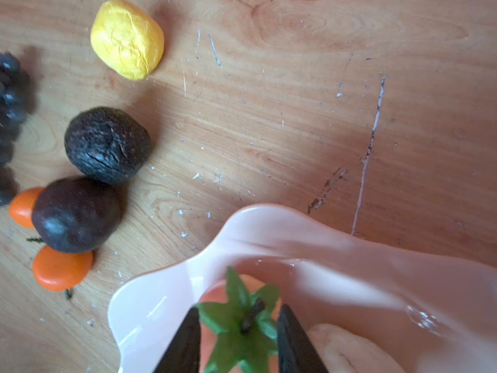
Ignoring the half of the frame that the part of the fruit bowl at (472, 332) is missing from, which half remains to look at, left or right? right
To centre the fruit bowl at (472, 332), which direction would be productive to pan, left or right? right
